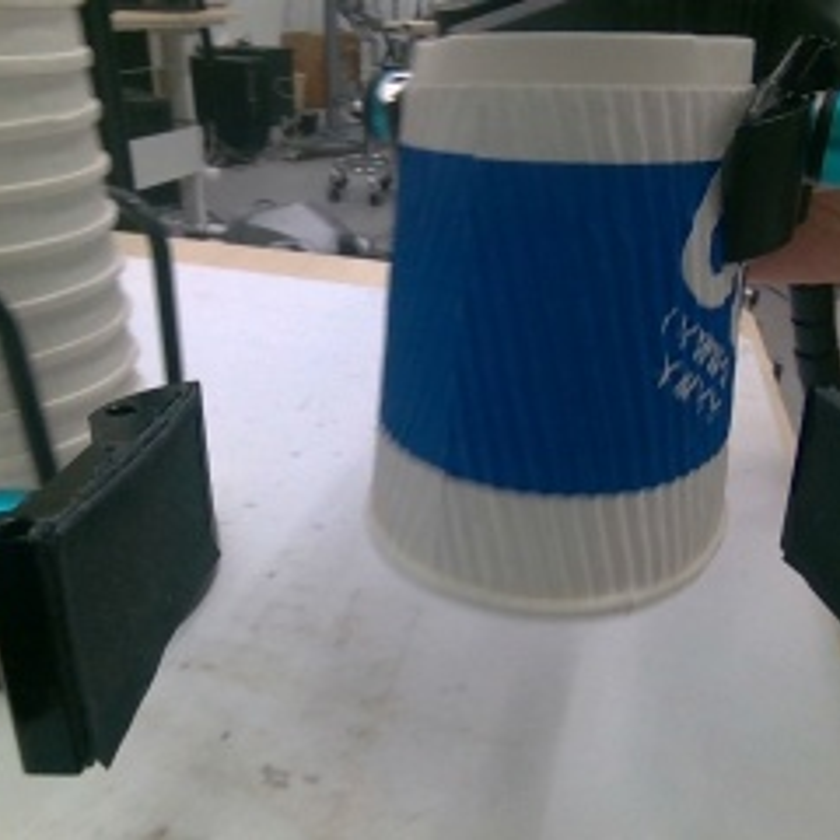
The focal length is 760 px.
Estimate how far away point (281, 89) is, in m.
3.87
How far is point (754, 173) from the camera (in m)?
0.11
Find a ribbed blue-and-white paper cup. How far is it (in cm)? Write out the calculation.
Position in the image: (547, 505)
Opposite edges: (388, 308), (734, 332)
Size in the image = √((734 - 388)² + (332 - 308)²) = 347 px
Real size ≈ 5.8 cm
Depth = focal length × real size / size in the image = 760 × 5.8 / 347 = 12.7 cm
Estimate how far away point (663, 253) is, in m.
0.11
